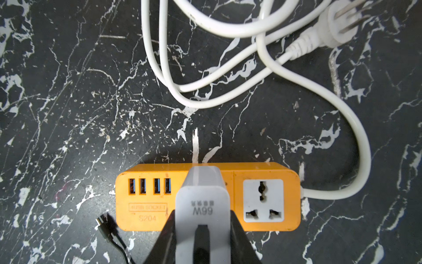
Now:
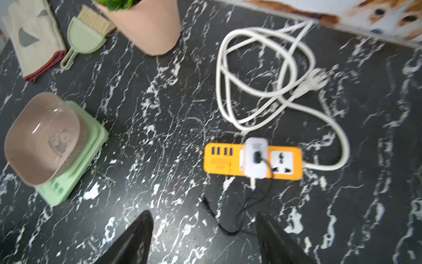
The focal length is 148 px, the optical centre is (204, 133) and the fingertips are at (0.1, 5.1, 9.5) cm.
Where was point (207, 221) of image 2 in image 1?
[110, 254]
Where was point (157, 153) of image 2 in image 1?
[27, 130]
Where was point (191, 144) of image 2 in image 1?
[92, 122]
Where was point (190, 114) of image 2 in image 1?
[92, 61]
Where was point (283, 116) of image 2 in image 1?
[261, 88]
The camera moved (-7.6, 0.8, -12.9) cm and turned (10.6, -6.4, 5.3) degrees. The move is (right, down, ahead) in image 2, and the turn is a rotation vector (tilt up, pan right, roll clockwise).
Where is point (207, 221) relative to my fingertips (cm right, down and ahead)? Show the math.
Same point in image 1: (110, 254)
Lens distortion: small
Without the rotation = (110, 254) rotated by (-10.6, 6.4, -5.3) degrees = (130, 307)
Parallax in y = 307 - 221 = 86 px
Pixels from centre = 307 - 133 = 174 px
Depth = (focal length · move down - pixels from centre · move ahead) / parallax = (148 · 0.8 - 174 · (-12.9)) / 86 = (118.4 - (-2244.6)) / 86 = 2363 / 86 = 27.5 cm
Right of the camera ≈ 0.4 cm
Down from the camera ≈ 15.2 cm
From the fingertips = (right, down, depth) - fingertips = (0.4, 15.2, 27.5) - (0.1, 5.1, 9.5) = (0.3, 10.1, 18.0) cm
Would closing now pinch that exact spot? no
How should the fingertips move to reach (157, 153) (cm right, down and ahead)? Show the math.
Same point in image 1: (27, 130)
Lens distortion: small
Without the rotation = (27, 130) rotated by (-10.6, 6.4, -5.3) degrees = (61, 171)
Parallax in x = 61 - 157 = -96 px
Pixels from centre = 61 - 204 = -143 px
Depth = (focal length · move right - pixels from centre · move ahead) / parallax = (148 · (-7.6) - (-143) · (-12.9)) / (-96) = (-1124.8 - 1844.7) / (-96) = -2969.5 / (-96) = 30.9 cm
Right of the camera ≈ -9.8 cm
Down from the camera ≈ 3.7 cm
From the fingertips = (right, down, depth) - fingertips = (-9.8, 3.7, 30.9) - (0.1, 5.1, 9.5) = (-9.9, -1.4, 21.4) cm
Would closing now pinch that exact spot? no
